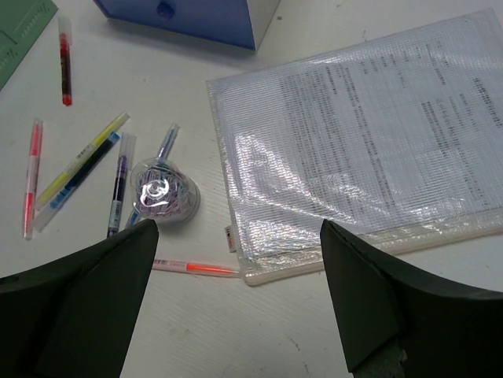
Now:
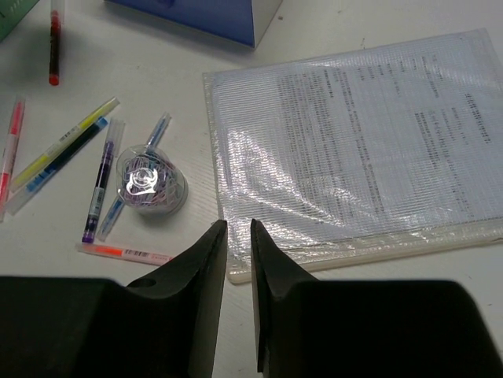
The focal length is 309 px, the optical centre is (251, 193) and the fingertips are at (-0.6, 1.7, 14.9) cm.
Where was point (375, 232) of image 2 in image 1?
[387, 227]
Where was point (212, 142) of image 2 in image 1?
[220, 149]
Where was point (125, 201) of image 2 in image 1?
[140, 214]
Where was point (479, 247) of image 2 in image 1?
[494, 236]
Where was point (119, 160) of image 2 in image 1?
[132, 173]
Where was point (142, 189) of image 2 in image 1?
[156, 201]
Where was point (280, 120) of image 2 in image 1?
[286, 121]
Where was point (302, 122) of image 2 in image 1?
[308, 121]
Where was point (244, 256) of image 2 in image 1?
[258, 258]
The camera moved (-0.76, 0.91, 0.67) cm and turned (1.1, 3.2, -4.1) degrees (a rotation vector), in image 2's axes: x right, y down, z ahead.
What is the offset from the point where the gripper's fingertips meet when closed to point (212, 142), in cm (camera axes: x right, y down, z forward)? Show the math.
Match in image 1: (220, 149)
Lens distortion: small, but there's too little parallax to triangulate reliably
Depth ≈ 33.6 cm
Right of the camera = (x − centre x) × depth ÷ focal length = (212 − 251) × 33.6 ÷ 309 = -4.2 cm
Down from the camera = (y − centre y) × depth ÷ focal length = (142 − 193) × 33.6 ÷ 309 = -5.5 cm
Offset = (right, down, depth) − fingertips = (-4.2, -5.5, 33.6) − (-0.6, 1.7, 14.9) = (-3.6, -7.2, 18.7) cm
Between the fingers? no
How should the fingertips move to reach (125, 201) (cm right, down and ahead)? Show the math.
Match in image 1: (140, 214)
Lens distortion: small, but there's too little parallax to triangulate reliably
Depth ≈ 27.3 cm
Right of the camera = (x − centre x) × depth ÷ focal length = (125 − 251) × 27.3 ÷ 309 = -11.1 cm
Down from the camera = (y − centre y) × depth ÷ focal length = (201 − 193) × 27.3 ÷ 309 = 0.7 cm
Offset = (right, down, depth) − fingertips = (-11.1, 0.7, 27.3) − (-0.6, 1.7, 14.9) = (-10.5, -1.0, 12.4) cm
Between the fingers? no
